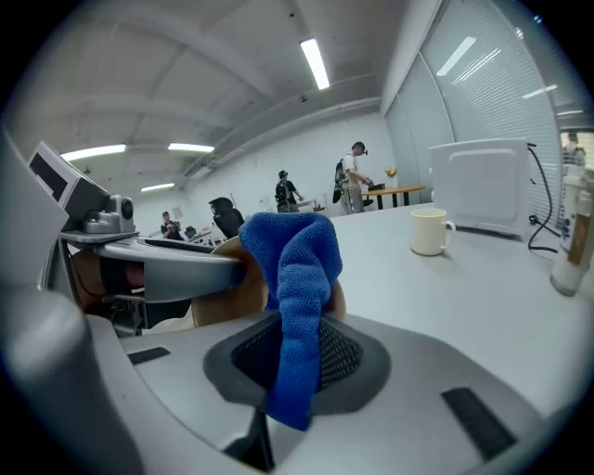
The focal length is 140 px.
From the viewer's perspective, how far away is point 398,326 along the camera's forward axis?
147mm

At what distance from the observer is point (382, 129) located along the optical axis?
8.433ft

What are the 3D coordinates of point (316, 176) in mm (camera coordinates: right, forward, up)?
(397, 3453, 1604)

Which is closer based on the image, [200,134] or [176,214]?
[200,134]

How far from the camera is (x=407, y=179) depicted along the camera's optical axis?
224.8cm

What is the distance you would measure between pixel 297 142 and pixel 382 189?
2.68m

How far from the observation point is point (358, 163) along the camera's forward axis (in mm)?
3017

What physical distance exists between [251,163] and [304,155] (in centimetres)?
168.7

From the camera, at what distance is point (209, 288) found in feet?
0.28

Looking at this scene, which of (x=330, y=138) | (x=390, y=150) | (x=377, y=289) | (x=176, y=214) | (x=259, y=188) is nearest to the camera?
(x=377, y=289)

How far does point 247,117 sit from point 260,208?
2650 millimetres

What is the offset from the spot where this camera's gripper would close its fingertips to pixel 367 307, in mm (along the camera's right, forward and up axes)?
(111, 90, -55)

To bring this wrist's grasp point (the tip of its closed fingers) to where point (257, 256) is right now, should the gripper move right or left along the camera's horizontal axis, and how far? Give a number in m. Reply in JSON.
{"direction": "left", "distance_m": 0.024}

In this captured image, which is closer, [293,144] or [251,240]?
[251,240]

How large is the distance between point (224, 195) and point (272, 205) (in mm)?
2011

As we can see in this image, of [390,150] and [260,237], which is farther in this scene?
[390,150]

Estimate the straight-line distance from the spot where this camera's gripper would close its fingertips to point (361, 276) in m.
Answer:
0.21

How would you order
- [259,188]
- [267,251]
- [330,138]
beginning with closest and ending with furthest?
[267,251] → [330,138] → [259,188]

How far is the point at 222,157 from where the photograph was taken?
3653mm

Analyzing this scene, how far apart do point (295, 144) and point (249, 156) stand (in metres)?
1.53

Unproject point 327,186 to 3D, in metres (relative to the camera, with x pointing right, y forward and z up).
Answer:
(0.676, 3.433, 1.346)

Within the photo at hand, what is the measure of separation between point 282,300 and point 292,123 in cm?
405.4

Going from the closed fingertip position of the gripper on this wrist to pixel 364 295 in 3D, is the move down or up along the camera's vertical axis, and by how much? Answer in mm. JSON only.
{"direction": "down", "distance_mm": 46}

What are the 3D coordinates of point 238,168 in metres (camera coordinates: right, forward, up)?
(-2.034, 4.084, 2.291)

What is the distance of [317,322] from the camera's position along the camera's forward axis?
0.08 meters

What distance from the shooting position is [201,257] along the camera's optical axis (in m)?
0.08

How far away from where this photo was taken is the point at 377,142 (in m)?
2.71
